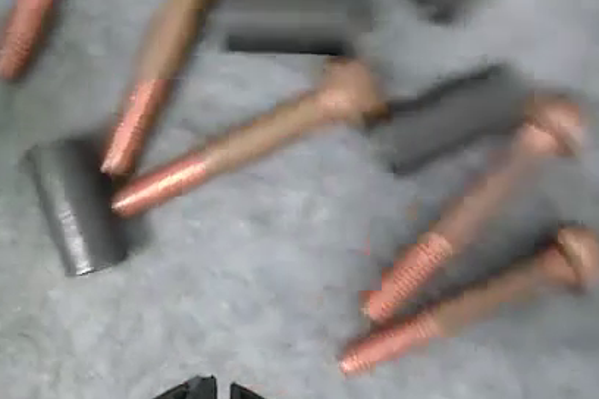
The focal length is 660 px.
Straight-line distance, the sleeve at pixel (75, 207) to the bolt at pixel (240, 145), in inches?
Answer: 1.8
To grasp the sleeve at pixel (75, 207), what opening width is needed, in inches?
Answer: 0.7
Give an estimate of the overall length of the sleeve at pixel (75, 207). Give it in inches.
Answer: 1.3
